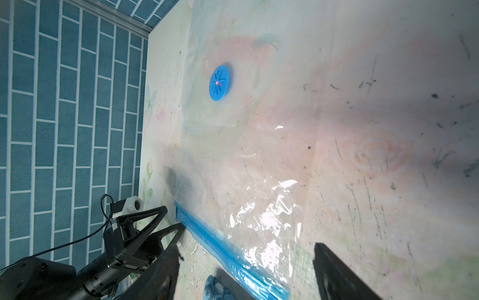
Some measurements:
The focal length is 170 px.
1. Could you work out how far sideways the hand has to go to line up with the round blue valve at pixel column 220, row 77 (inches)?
left 1.5 inches
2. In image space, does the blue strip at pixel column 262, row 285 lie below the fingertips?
yes
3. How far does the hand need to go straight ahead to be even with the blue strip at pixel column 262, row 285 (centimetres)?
5.8 centimetres
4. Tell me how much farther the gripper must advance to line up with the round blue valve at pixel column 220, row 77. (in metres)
0.249 metres
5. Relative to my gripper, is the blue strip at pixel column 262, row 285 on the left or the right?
right
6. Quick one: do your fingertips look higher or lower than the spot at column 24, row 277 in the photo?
higher
